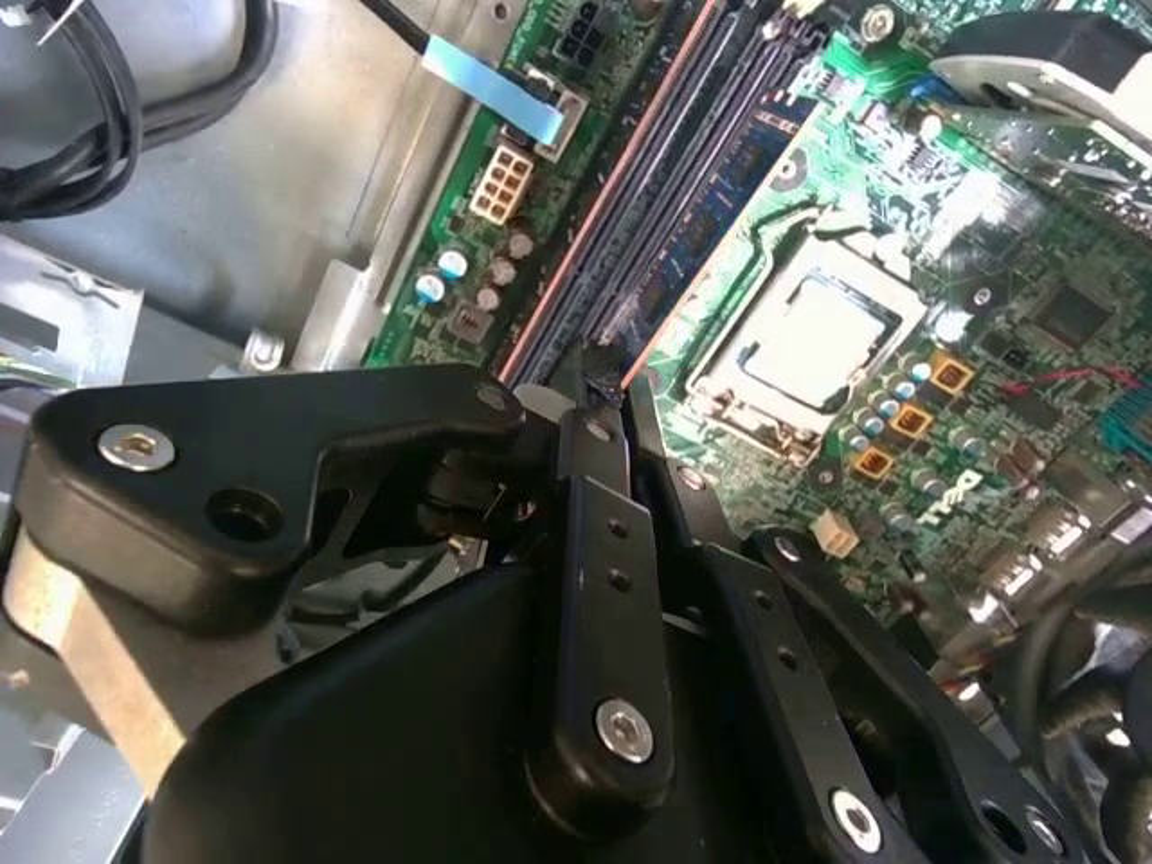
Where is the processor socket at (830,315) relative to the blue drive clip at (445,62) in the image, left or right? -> right
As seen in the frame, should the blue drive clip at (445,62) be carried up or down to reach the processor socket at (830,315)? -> down
